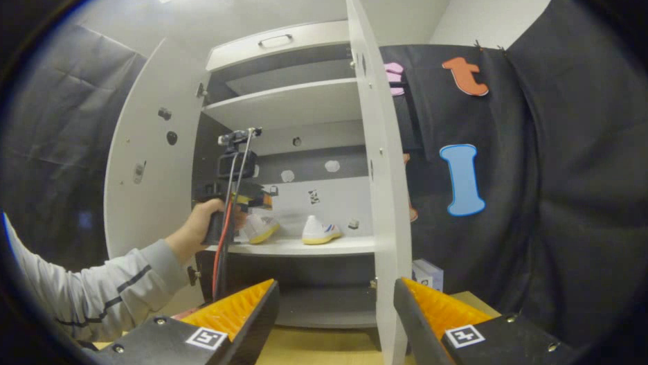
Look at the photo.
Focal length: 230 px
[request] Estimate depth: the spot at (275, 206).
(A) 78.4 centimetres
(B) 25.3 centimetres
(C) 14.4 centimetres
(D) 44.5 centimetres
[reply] A
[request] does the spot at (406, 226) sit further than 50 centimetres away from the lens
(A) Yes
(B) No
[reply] B
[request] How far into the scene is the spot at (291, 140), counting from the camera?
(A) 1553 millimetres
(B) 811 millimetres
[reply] B
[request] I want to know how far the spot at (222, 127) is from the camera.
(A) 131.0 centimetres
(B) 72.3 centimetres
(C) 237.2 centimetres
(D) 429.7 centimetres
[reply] B
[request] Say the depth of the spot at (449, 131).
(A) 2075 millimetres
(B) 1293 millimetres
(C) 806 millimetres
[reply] C
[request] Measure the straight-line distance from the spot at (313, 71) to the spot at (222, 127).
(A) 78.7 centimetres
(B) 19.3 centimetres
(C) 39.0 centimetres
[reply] C
